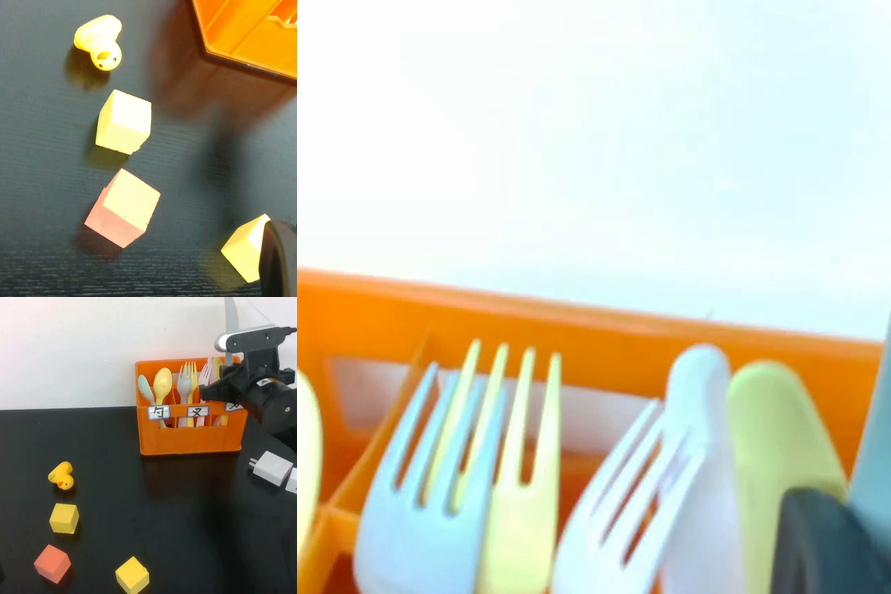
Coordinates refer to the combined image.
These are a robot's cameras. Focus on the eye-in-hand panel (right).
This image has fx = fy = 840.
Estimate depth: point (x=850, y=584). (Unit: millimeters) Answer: 89 mm
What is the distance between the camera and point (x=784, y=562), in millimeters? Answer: 112 mm
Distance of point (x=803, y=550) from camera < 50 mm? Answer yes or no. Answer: no
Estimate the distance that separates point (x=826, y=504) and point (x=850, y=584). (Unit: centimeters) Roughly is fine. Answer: 2 cm
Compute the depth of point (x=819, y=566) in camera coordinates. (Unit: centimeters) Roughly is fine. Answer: 9 cm
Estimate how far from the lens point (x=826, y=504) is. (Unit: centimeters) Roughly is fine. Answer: 11 cm
